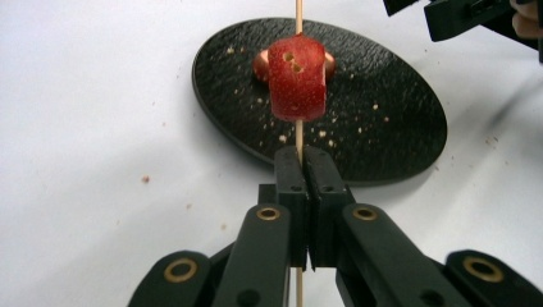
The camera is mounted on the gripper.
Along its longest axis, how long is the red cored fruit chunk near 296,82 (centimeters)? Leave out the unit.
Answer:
2.4
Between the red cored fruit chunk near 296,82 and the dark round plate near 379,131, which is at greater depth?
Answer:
dark round plate
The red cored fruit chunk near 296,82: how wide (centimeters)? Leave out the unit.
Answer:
1.6
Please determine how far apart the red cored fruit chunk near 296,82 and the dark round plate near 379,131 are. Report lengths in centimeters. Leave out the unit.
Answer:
15.9
